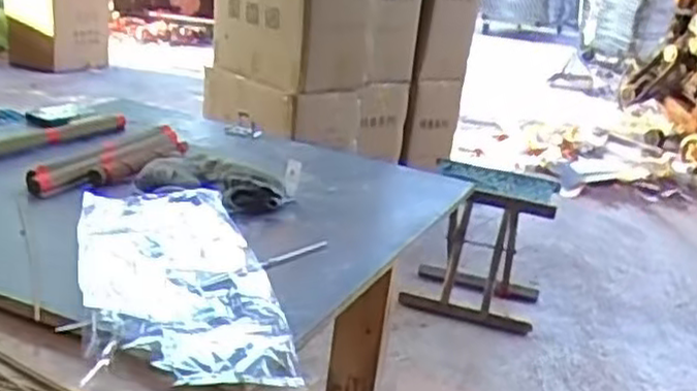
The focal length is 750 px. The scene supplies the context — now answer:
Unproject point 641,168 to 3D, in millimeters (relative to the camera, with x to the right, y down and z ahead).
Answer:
(1075, -98, 2754)

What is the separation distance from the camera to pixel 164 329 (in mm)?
613

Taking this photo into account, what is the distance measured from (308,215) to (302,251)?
0.135 meters

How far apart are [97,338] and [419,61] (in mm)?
1592

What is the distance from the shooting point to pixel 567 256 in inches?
81.31

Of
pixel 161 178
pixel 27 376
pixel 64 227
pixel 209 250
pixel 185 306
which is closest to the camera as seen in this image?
pixel 27 376

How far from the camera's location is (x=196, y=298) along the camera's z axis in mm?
671

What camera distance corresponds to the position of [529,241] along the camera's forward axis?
206.5 cm

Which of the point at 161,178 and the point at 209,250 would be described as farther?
the point at 161,178

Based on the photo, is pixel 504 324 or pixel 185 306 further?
pixel 504 324

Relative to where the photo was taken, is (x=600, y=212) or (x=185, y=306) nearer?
(x=185, y=306)

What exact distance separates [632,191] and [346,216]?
190.7 centimetres

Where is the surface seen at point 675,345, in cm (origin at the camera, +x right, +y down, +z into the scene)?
(72.3, 33.1, 165.4)

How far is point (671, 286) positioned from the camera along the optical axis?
1.955m

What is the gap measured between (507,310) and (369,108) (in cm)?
67.7

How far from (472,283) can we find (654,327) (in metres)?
0.424

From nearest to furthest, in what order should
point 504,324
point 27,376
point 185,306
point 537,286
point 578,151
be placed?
point 27,376 → point 185,306 → point 504,324 → point 537,286 → point 578,151

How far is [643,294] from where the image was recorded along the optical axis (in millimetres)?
1895

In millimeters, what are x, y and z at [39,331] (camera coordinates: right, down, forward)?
(-263, 116, 641)

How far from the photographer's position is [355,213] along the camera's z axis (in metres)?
0.974

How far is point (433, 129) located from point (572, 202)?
1.859 ft

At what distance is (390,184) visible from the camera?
1110mm

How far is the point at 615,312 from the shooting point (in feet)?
5.818
